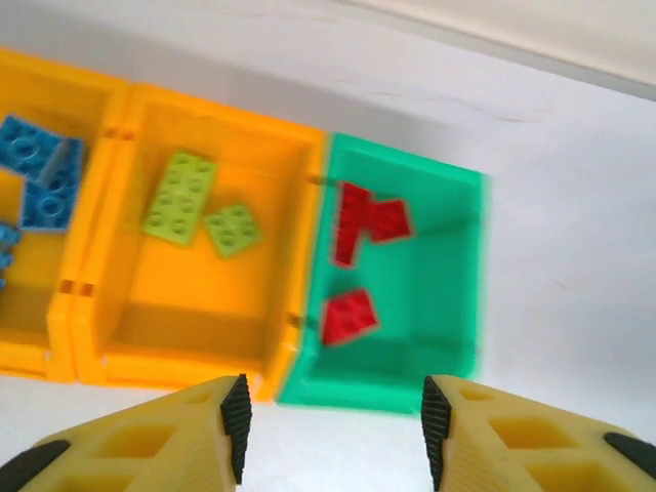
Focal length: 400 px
Suppose the green brick near x=178, y=202 gets flicked horizontally so it leaves the picture as soon as possible. Does it go right or left? -> left
Turn this photo 90° to the right: does the light blue hollow plastic brick near x=33, y=153 end up below or above the green brick near x=178, y=202? -> above
If the light blue hollow plastic brick near x=33, y=153 were shoved to the right across the picture, would it head toward the edge or the middle? -> the middle
